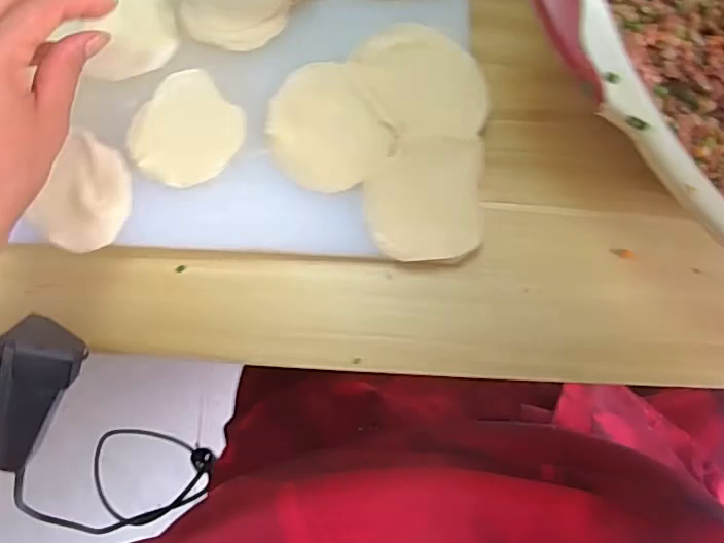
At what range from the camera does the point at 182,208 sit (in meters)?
0.314

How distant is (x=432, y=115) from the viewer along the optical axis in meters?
0.315

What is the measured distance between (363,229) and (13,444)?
0.646 ft

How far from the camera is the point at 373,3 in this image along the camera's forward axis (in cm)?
32.8

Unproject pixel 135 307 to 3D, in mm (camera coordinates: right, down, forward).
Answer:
(-124, 19, 332)

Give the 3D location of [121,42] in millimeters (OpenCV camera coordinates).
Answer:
(-132, -133, 325)

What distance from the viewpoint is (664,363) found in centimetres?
31.9

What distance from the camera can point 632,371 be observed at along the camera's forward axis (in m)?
0.321

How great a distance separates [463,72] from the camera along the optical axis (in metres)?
0.321

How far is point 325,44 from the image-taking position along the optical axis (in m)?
0.325

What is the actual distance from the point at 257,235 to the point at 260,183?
27mm

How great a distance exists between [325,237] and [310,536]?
0.156m

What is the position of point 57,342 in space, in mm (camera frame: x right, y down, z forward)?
(-133, 30, 253)

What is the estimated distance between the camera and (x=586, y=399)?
0.405 m

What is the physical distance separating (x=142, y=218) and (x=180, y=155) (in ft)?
0.126

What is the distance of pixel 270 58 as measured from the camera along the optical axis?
12.75 inches
